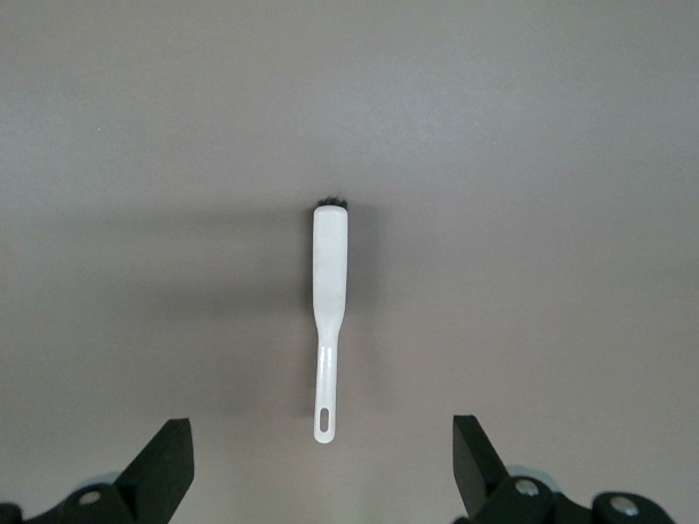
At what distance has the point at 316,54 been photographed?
1.659 feet

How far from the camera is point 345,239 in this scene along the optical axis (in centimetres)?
51.5

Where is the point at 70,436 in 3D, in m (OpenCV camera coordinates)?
(-0.394, 0.247, 0.620)

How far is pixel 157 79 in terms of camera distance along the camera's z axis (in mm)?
512

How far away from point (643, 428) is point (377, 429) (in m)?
0.378

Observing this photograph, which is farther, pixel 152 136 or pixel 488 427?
pixel 488 427

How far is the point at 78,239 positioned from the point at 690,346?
820mm

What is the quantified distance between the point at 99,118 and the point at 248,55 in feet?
0.632

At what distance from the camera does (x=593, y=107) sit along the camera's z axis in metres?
0.519

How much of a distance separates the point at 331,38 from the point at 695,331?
603 mm

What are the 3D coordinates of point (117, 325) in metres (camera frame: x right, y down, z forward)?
(-0.309, 0.085, 0.586)

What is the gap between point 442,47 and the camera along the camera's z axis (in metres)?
0.503

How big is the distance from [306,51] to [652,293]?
1.752 feet

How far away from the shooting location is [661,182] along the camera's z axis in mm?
540

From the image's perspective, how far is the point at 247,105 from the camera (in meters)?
0.519

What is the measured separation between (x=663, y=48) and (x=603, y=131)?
0.108m

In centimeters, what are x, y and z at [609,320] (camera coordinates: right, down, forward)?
(34.6, 7.8, 58.2)

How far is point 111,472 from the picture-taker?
2.026 feet

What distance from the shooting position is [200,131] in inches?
20.73

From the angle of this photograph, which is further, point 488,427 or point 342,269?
point 488,427
